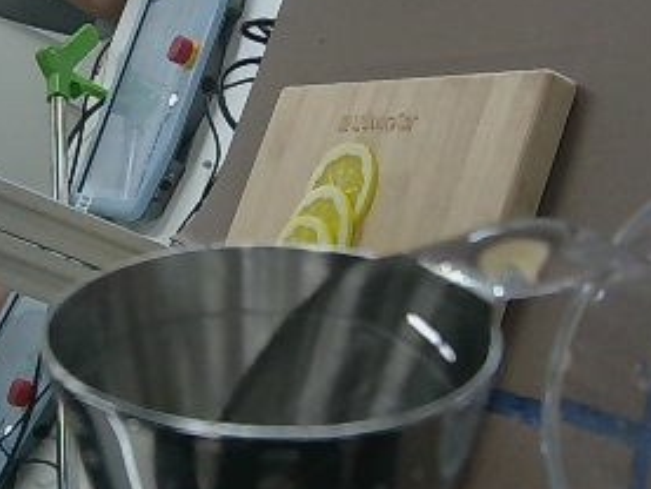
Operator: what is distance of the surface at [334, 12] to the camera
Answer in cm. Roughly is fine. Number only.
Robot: 70
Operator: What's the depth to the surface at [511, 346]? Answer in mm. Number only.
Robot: 474
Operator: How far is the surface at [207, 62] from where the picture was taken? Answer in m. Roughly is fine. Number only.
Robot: 1.06
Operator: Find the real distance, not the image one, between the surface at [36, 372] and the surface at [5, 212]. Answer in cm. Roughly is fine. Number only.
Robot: 48
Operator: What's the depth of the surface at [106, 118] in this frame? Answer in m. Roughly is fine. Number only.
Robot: 1.23
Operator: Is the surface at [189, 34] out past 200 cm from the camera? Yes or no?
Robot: no
